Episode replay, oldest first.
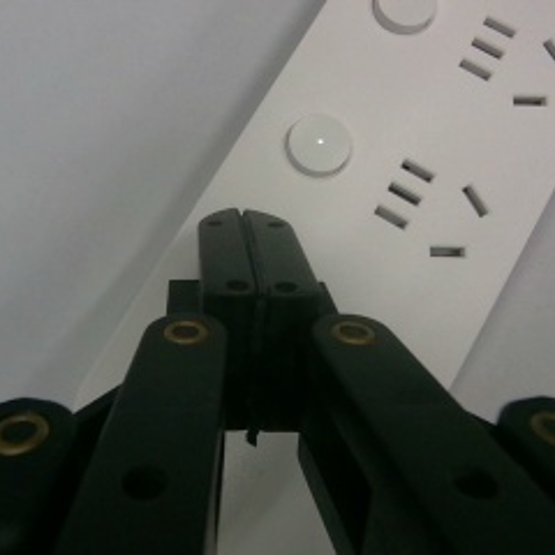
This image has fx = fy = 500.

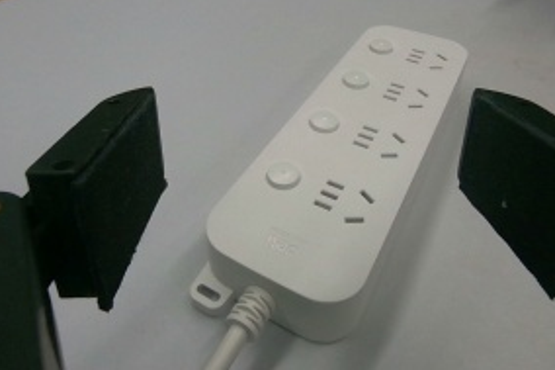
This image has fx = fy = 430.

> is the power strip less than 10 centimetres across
Yes
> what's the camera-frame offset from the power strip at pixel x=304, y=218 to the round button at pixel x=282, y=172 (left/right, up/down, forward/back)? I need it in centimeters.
Left: 0.9 centimetres, then up: 1.7 centimetres, then forward: 1.5 centimetres
